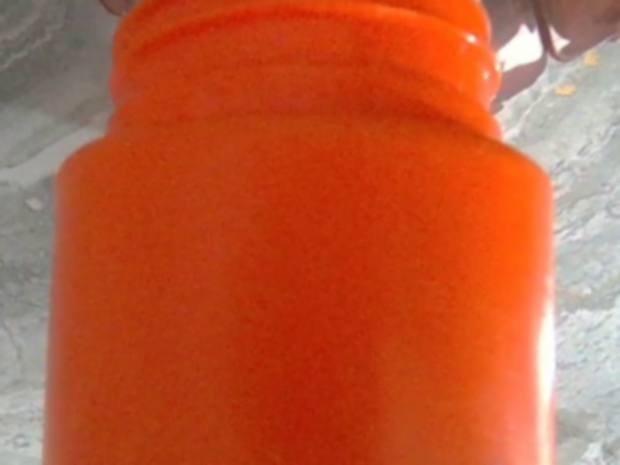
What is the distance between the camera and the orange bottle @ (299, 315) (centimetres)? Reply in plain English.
Approximately 5.7 cm.
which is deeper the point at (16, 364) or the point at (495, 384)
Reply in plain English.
Looks like the point at (16, 364).
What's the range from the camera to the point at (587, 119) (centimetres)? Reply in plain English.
I'd say 13.9 cm.
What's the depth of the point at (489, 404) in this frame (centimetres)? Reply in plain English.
The camera is 6.0 cm from the point at (489, 404).
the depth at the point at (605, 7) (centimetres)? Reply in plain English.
10.0 cm.
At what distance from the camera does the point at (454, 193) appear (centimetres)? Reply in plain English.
Its depth is about 6.2 cm.
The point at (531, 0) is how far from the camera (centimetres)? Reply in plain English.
It's 10.0 cm away.
